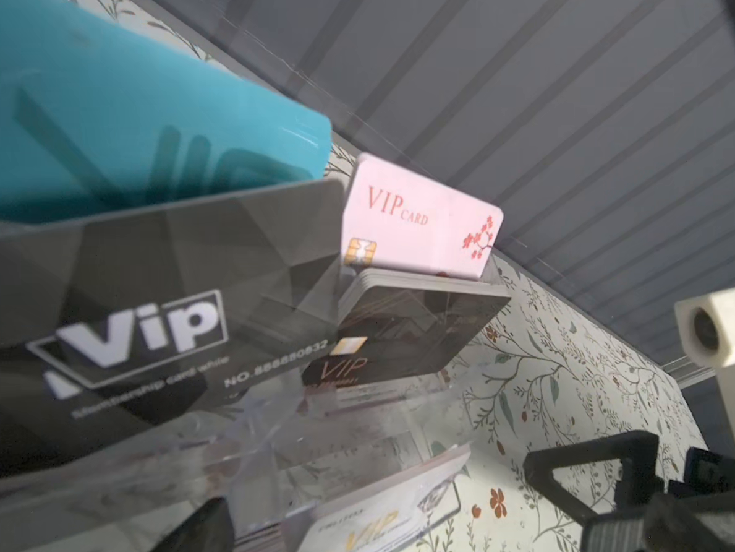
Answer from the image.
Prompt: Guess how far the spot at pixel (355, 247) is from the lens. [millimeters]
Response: roughly 132 mm

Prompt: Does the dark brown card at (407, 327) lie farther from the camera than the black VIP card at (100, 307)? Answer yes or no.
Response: yes

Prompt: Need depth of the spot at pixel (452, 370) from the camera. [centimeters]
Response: roughly 29.1 cm

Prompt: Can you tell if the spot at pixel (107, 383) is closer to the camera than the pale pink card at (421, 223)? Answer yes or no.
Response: yes

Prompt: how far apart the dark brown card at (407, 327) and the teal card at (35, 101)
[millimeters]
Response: roughly 105 mm

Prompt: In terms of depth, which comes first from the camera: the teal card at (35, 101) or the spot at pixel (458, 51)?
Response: the teal card at (35, 101)

